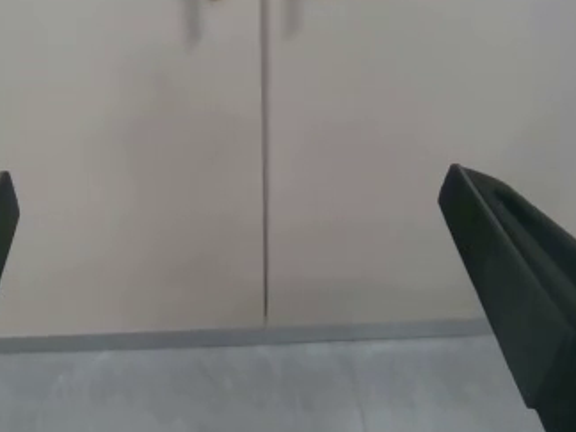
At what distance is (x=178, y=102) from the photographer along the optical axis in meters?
0.53

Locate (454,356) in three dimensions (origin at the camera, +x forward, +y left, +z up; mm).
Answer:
(896, -237, -205)

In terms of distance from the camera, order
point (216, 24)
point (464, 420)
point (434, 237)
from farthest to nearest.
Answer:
1. point (464, 420)
2. point (434, 237)
3. point (216, 24)

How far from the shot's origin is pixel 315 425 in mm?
808

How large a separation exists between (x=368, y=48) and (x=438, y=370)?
0.54 m

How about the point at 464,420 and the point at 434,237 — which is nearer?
the point at 434,237

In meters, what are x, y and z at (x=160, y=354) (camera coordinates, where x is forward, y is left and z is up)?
(0.864, 0.194, -0.211)

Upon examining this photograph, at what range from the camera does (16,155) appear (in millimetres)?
546

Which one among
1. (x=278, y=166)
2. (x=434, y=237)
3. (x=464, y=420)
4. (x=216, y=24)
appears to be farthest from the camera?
(x=464, y=420)

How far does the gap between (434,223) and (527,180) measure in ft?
0.33

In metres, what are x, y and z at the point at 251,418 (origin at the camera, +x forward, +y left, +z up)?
(0.807, 0.052, -0.281)

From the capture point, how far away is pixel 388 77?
1.760 ft

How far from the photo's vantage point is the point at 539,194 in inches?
25.91

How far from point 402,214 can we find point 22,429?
23.27 inches

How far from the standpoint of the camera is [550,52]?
53.9cm

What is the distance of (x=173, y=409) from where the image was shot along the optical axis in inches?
31.79

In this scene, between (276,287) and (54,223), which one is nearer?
(54,223)

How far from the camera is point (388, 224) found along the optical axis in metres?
0.67

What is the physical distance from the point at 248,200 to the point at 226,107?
0.12 m

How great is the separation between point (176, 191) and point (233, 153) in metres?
0.08

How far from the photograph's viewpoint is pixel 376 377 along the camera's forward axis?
2.840 feet

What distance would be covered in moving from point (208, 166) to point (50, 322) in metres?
0.34
